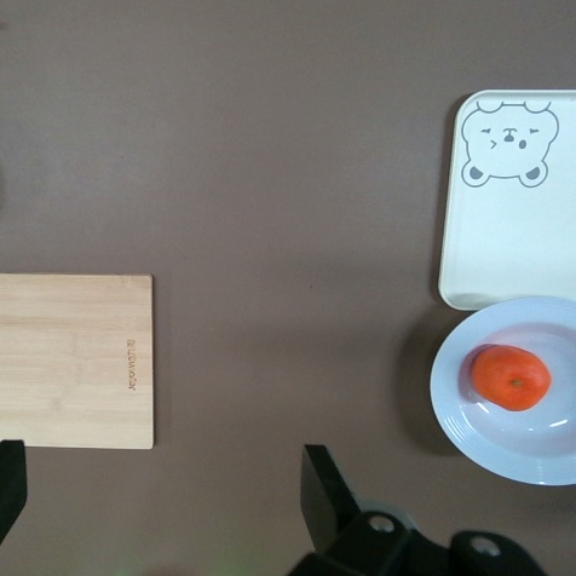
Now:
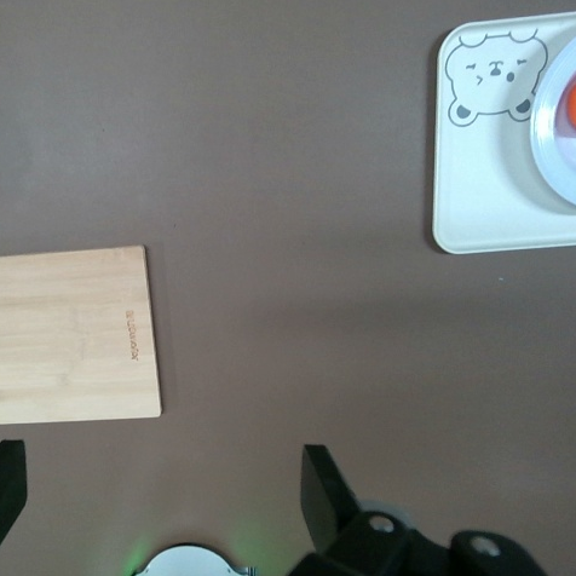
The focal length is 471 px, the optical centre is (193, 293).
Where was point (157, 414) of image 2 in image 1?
[149, 446]
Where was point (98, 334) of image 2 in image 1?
[97, 360]
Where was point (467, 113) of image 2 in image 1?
[480, 174]
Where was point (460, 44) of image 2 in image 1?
[477, 108]
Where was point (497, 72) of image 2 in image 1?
[511, 138]
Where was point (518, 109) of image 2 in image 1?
[528, 175]
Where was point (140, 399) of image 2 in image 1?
[134, 430]
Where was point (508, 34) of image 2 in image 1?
[523, 104]
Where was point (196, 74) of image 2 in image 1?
[220, 111]
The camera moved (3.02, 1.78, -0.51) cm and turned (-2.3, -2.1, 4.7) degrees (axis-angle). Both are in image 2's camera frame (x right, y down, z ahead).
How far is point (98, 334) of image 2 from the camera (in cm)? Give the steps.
Same point in image 1: (97, 360)
Lens distortion: small
Corrected for the turn = (97, 360) rotated by (2.3, 2.1, -4.7) degrees = (120, 347)
Shift in x = 120 - 98 = 22 px
Pixels from centre = 120 - 193 = -73 px
Depth = (focal length × move right - pixels from centre × move ahead) / shift = (471 × 3.02 - (-73) × (-0.51)) / 22 = (1422.42 - 37.23) / 22 = 1385.19 / 22 = 63.0 cm
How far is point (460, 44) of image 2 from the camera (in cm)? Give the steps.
Same point in image 1: (477, 108)
Lens distortion: small
Corrected for the turn = (477, 108) rotated by (2.3, 2.1, -4.7) degrees = (489, 57)
Shift in x = 489 - 460 = 29 px
Pixels from centre = 489 - 193 = 296 px
Depth = (focal length × move right - pixels from centre × move ahead) / shift = (471 × 3.02 - 296 × (-0.51)) / 29 = (1422.42 - (-150.96)) / 29 = 1573.38 / 29 = 54.3 cm
